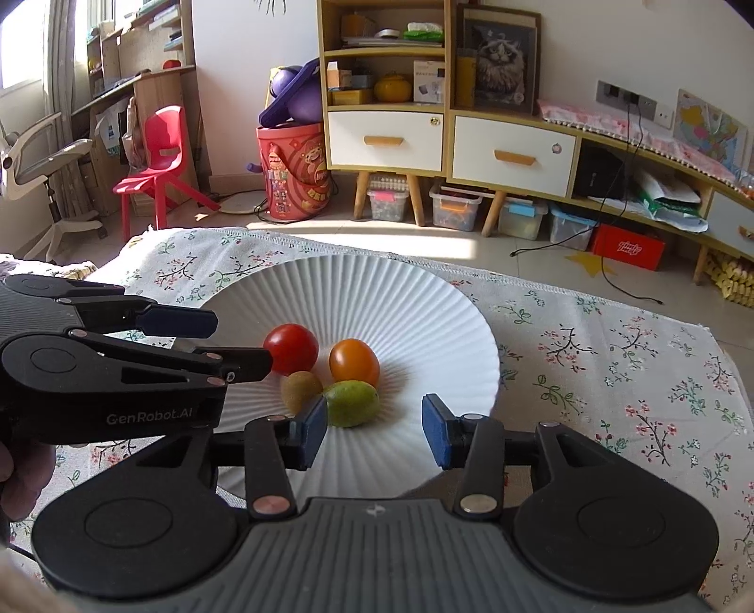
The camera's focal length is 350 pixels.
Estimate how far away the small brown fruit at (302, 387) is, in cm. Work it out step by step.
Physical size ≈ 2.6 cm
Opposite edges: (283, 401), (318, 377)
Size in the image = √((318 − 283)² + (401 − 377)²) = 42 px
Distance from the camera = focal length × physical size ÷ size in the image = 350 × 2.6 ÷ 42 = 21.7 cm
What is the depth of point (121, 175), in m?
1.46
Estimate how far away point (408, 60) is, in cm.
92.1
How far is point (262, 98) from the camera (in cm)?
120.4
